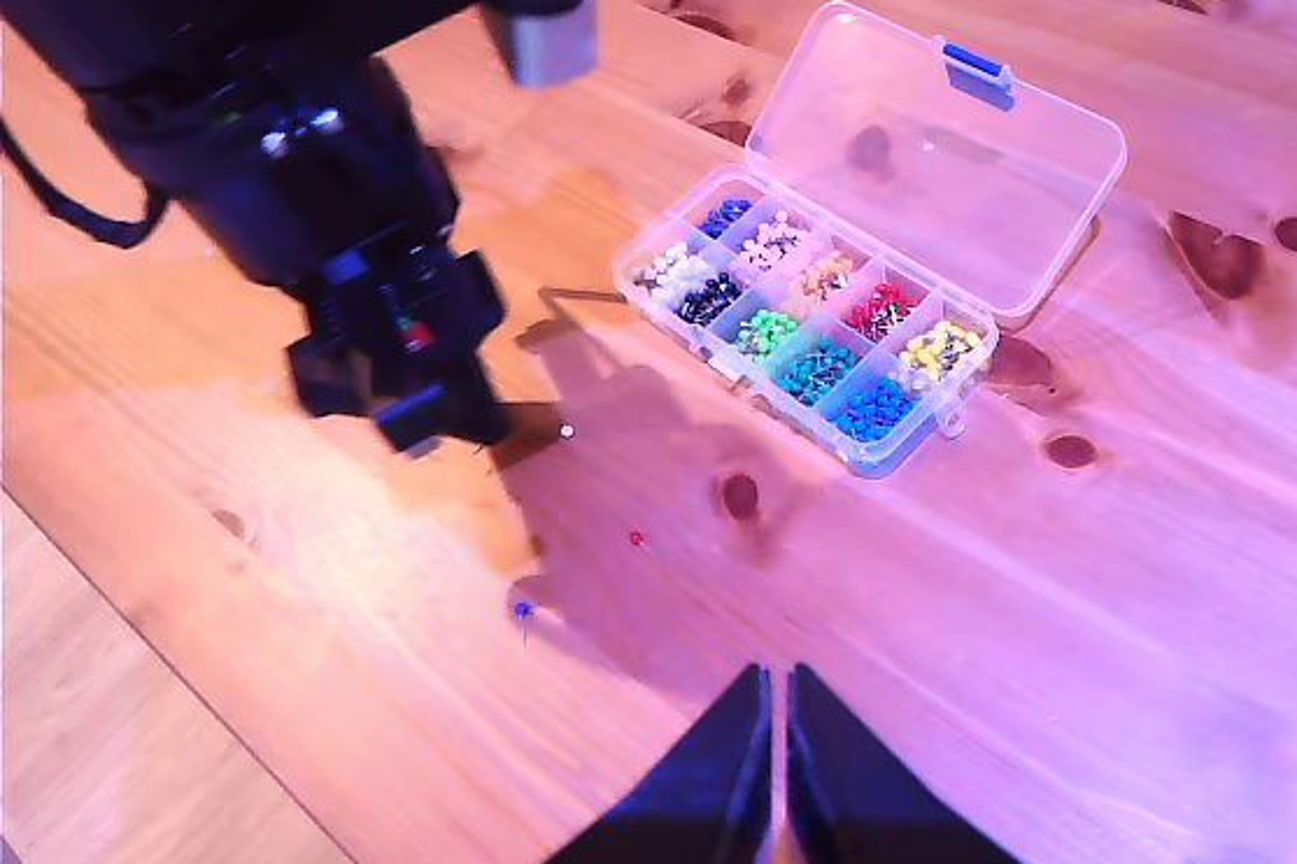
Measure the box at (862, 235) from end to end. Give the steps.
Actual size ≈ 13.2 cm
Edges: (754, 393), (983, 61)
Size in the image = √((983 − 754)² + (393 − 61)²) = 403 px
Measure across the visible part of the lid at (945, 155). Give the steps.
Actual size ≈ 12.2 cm
Edges: (788, 66), (1083, 234)
Size in the image = √((1083 − 788)² + (234 − 66)²) = 339 px
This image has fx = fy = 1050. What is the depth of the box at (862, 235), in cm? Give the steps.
Depth = focal length × actual size ÷ size in the image = 1050 × 13.2 ÷ 403 = 34.4 cm
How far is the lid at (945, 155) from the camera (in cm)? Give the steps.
Depth = focal length × actual size ÷ size in the image = 1050 × 12.2 ÷ 339 = 37.8 cm
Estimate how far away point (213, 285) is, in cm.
42.8
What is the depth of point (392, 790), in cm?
30.5
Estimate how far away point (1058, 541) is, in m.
0.30
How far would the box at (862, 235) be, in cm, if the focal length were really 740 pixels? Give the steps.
Depth = focal length × actual size ÷ size in the image = 740 × 13.2 ÷ 403 = 24.2 cm
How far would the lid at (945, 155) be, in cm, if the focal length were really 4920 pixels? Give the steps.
Depth = focal length × actual size ÷ size in the image = 4920 × 12.2 ÷ 339 = 177.1 cm
